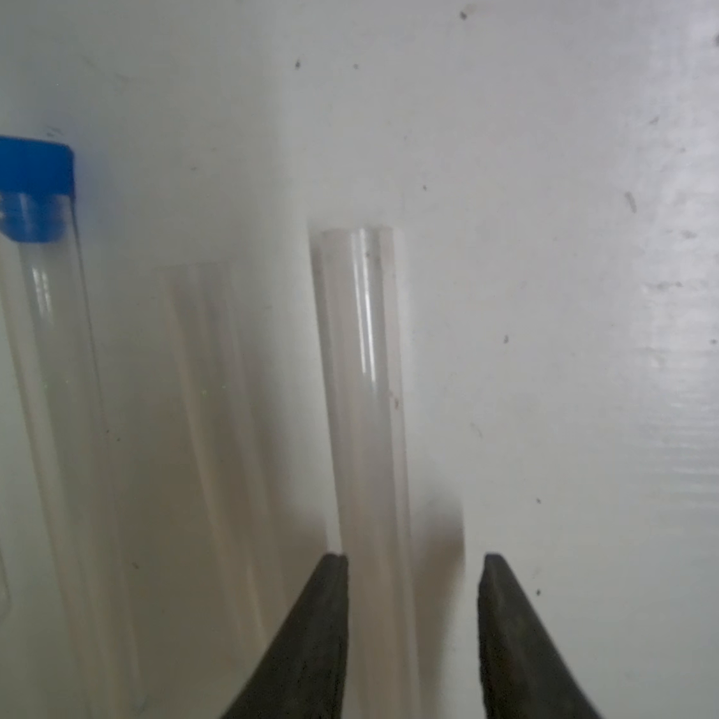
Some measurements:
Do you disagree or agree: the gripper isn't to the right of the blue stopper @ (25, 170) in the wrist camera image.
disagree
If this image were mirrored top-to-bottom, would the blue stopper then be to the left or right of the tube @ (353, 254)?
left
